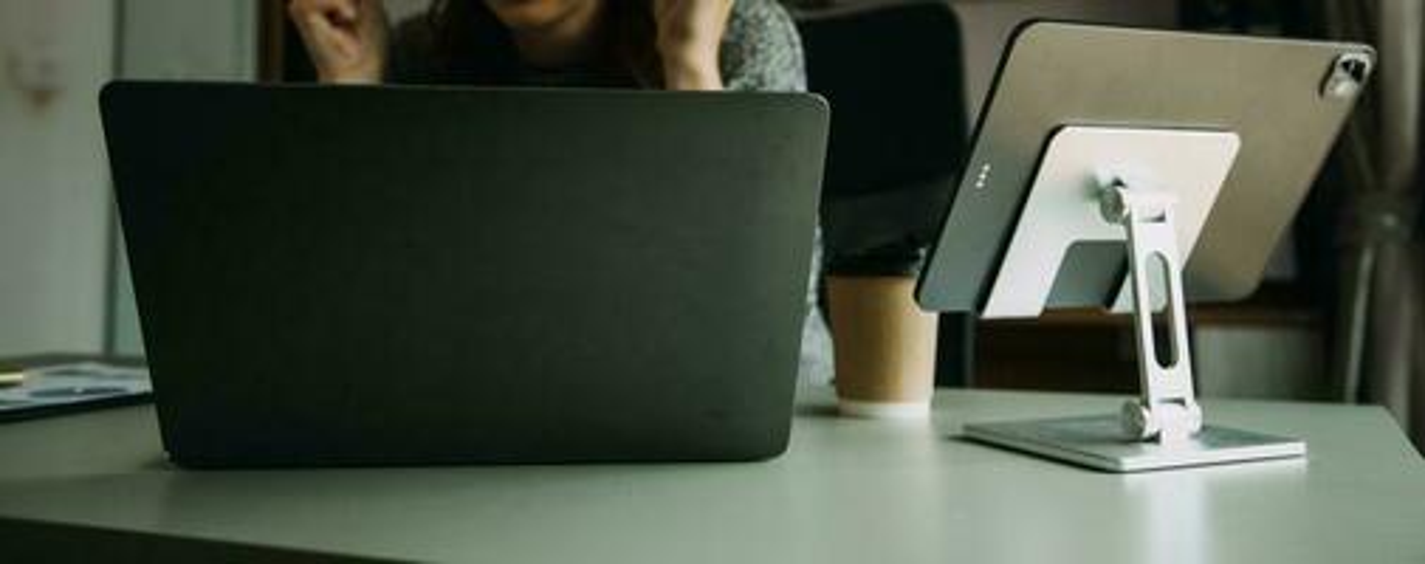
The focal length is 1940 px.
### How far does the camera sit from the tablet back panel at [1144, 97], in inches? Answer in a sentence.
The range from the camera to the tablet back panel at [1144, 97] is 42.7in.

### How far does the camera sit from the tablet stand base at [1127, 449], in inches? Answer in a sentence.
The range from the camera to the tablet stand base at [1127, 449] is 41.1in.

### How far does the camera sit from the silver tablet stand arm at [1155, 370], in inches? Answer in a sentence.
The range from the camera to the silver tablet stand arm at [1155, 370] is 42.4in.

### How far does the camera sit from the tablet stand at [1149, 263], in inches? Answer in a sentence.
The range from the camera to the tablet stand at [1149, 263] is 45.5in.

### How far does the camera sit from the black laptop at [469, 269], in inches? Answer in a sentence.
The range from the camera to the black laptop at [469, 269] is 37.4in.

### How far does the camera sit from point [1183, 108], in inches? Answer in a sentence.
The range from the camera to point [1183, 108] is 43.2in.

